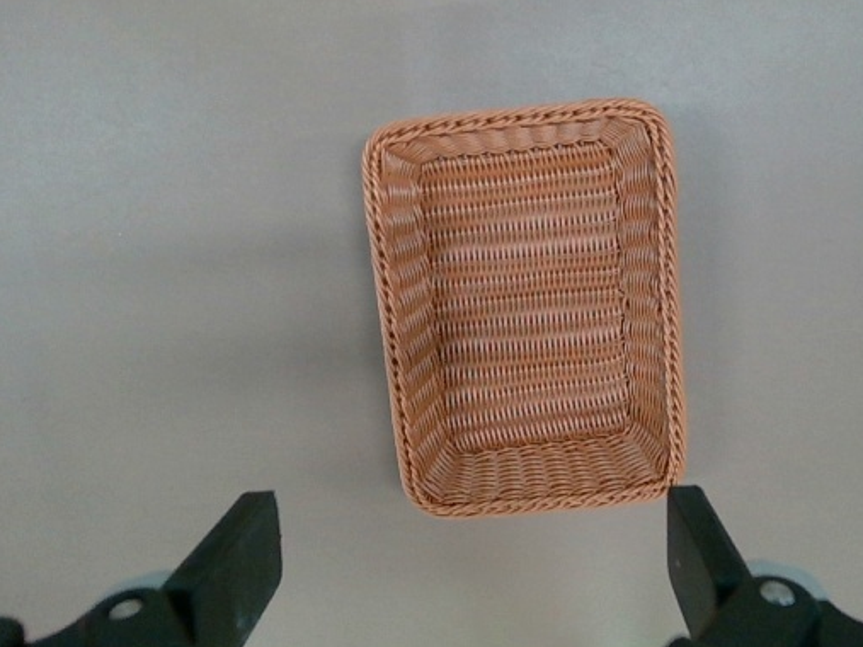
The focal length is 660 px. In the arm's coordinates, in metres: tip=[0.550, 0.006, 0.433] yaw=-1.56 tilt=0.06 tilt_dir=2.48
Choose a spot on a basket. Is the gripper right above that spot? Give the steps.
Basket: at (523, 223)
Where the gripper would land: (519, 247)
Error right in the image ≈ 0.004 m
Error up in the image ≈ 0.021 m
Image right, in the arm's axes = (cos(yaw), sin(yaw)) = (cos(-1.56), sin(-1.56)) = (0.011, -1.000)
Image up, in the arm's axes = (-sin(yaw), cos(yaw)) = (1.000, 0.011)
Move = error right × image right + error up × image up = 0.004 × (0.011, -1.000) + 0.021 × (1.000, 0.011) = (0.021, -0.004) m
New position = tip + move = (0.550, 0.006) + (0.021, -0.004) = (0.571, 0.002) m
Distance to move = √(0.021² + (-0.004)²) = 0.021 m
Lined up (within 0.02 m)? 0.021 ≥ 0.02, so no
